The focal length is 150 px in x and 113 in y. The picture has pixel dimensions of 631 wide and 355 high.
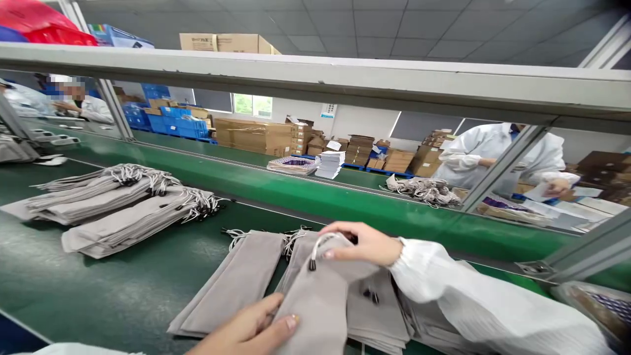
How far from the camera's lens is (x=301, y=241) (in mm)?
330

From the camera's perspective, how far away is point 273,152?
1359mm

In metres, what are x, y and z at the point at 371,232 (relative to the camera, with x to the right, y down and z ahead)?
(0.081, 0.104, 0.217)

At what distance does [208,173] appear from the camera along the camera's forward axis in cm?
74.1

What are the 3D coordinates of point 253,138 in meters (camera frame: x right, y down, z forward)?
(-0.492, -0.410, 1.239)

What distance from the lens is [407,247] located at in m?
0.190

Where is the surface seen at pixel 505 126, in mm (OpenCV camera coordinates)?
(1009, -362, 786)

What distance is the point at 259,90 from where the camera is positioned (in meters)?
0.590

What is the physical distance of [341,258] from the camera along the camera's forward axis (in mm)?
201

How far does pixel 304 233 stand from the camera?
1.127 ft

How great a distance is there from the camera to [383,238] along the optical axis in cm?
20.8

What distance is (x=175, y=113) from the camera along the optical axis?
4407mm

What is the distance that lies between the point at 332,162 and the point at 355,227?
0.605 metres
